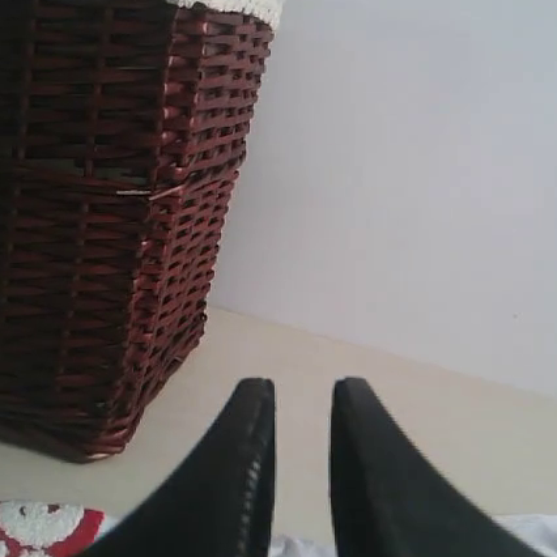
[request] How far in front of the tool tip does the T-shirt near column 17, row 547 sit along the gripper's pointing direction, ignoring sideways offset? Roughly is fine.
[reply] 16 cm along the approach axis.
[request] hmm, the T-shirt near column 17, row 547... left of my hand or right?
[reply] Left, I think.
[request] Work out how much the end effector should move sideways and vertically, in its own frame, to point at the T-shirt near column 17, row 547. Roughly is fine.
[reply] Move the gripper 14 cm left and 19 cm down.
